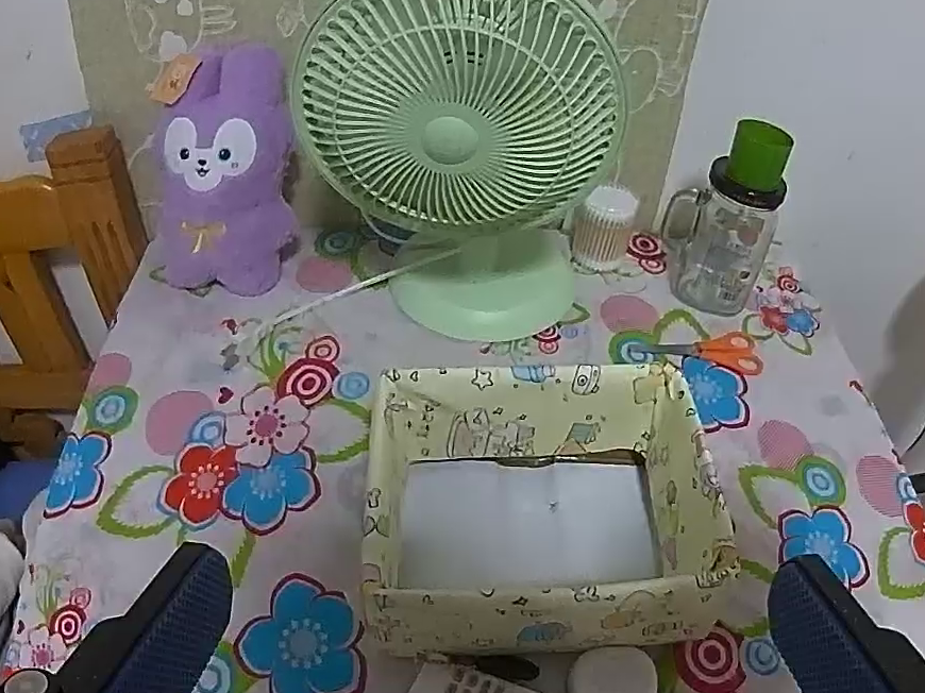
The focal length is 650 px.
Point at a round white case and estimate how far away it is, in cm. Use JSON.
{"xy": [610, 681], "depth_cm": 34.7}
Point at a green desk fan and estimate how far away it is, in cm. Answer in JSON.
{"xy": [463, 142], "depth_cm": 37.8}
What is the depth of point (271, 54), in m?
0.506
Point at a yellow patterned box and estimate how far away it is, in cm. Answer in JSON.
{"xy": [541, 610], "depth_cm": 30.9}
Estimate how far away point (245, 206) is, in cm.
52.7
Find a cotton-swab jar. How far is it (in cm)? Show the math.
Pixel: (603, 227)
Opposite edges: (591, 270), (611, 185)
Apparent span = √((611 − 591)² + (270 − 185)²) = 87 px
Real span ≈ 8.7 cm
Distance = focal length × real span / apparent span = 650 × 8.7 / 87 = 65.0 cm
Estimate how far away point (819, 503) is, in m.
0.464
